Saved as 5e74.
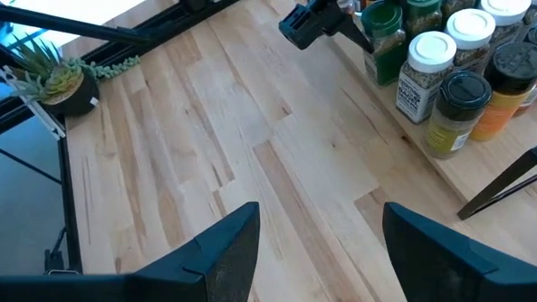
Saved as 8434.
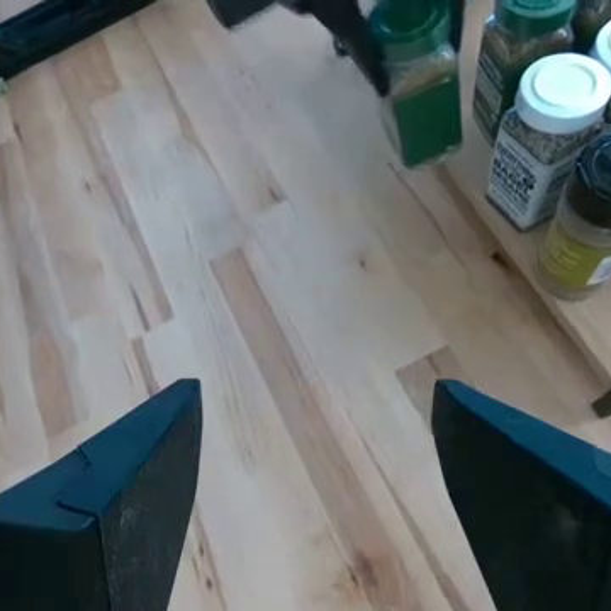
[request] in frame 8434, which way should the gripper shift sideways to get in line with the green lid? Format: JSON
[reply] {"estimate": "right"}
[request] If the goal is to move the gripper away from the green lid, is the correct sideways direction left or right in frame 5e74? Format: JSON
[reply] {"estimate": "left"}
